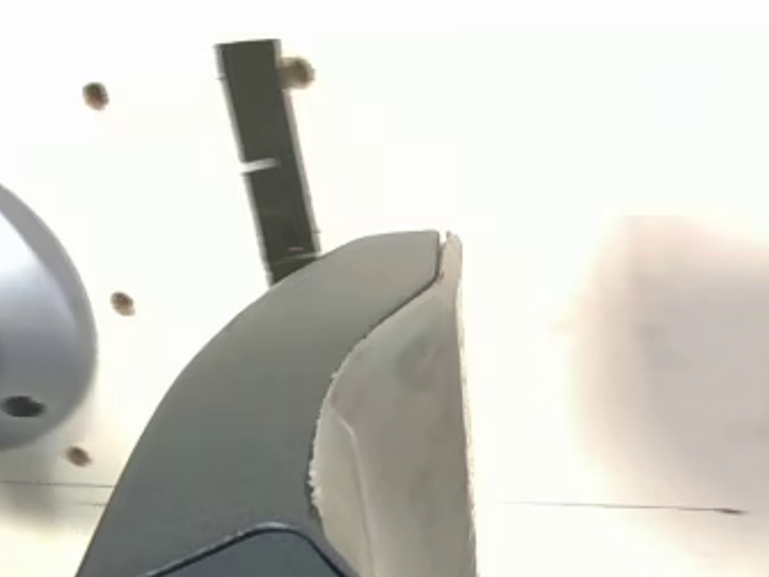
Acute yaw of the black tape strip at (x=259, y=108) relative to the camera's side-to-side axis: 80°
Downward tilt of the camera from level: 61°
